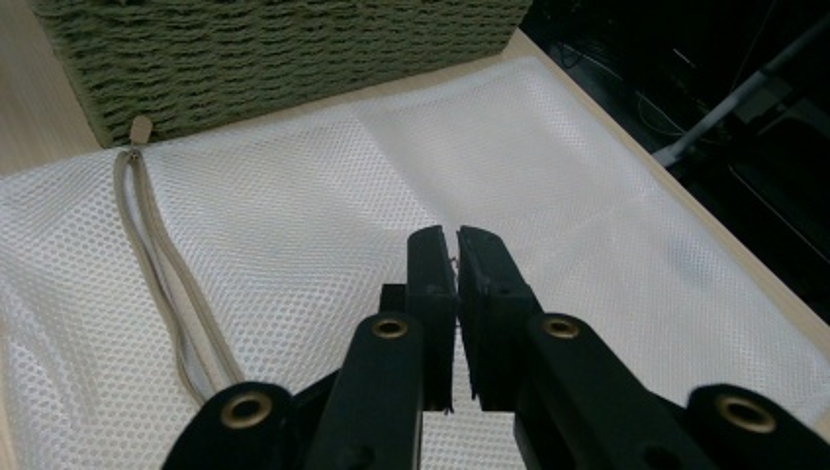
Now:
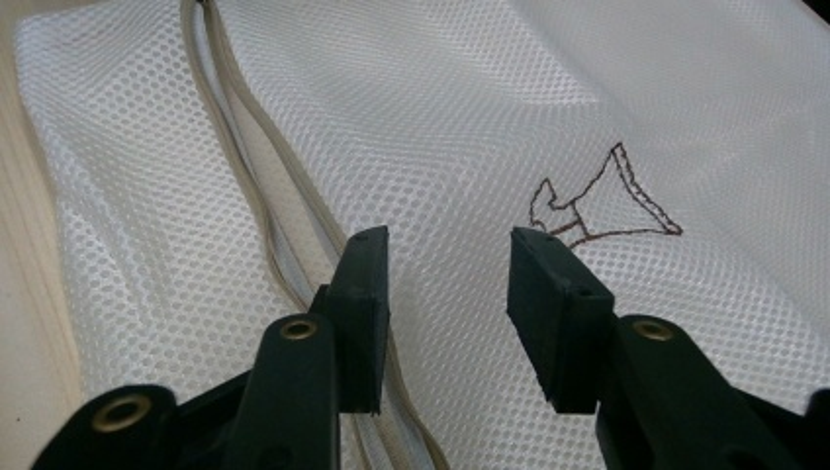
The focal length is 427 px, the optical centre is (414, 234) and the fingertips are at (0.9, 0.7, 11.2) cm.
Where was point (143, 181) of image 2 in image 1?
[78, 313]
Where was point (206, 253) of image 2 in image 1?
[128, 367]
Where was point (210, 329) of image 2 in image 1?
[129, 429]
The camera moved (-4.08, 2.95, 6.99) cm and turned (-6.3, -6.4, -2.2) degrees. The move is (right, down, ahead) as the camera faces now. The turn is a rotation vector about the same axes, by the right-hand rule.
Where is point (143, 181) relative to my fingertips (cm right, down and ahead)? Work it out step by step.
Same point in image 1: (78, 313)
Lens distortion: small
With the camera's turn undone = (78, 313) rotated by (6.3, 6.4, 2.2) degrees = (151, 250)
Parallax in y = 250 − 181 = 69 px
Pixels from centre = 250 − 234 = 16 px
Depth = (focal length × move down − pixels from centre × move ahead) / parallax = (427 × 2.95 − 16 × 6.99) / 69 = (1259.65 − 111.84) / 69 = 1147.81 / 69 = 16.6 cm
Right of the camera = (x − centre x) × depth / focal length = (143 − 414) × 16.6 / 427 = -10.5 cm
Down from the camera = (y − centre y) × depth / focal length = (181 − 234) × 16.6 / 427 = -2.1 cm
From the fingertips = (right, down, depth) − fingertips = (-10.5, -2.1, 16.6) − (0.9, 0.7, 11.2) = (-11.4, -2.8, 5.4) cm
If I closed now, would that point be between the fingertips? no
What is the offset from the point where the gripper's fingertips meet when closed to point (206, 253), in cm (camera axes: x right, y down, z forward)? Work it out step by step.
Same point in image 1: (128, 367)
Lens distortion: small
With the camera's turn undone = (128, 367) rotated by (6.3, 6.4, 2.2) degrees = (195, 301)
Parallax in y = 301 − 253 = 48 px
Pixels from centre = 301 − 234 = 67 px
Depth = (focal length × move down − pixels from centre × move ahead) / parallax = (427 × 2.95 − 67 × 6.99) / 48 = (1259.65 − 468.33) / 48 = 791.32 / 48 = 16.5 cm
Right of the camera = (x − centre x) × depth / focal length = (206 − 414) × 16.5 / 427 = -8.0 cm
Down from the camera = (y − centre y) × depth / focal length = (253 − 234) × 16.5 / 427 = 0.7 cm
From the fingertips = (right, down, depth) − fingertips = (-8.0, 0.7, 16.5) − (0.9, 0.7, 11.2) = (-8.9, 0.0, 5.3) cm
If I closed now, would that point be between the fingertips? no
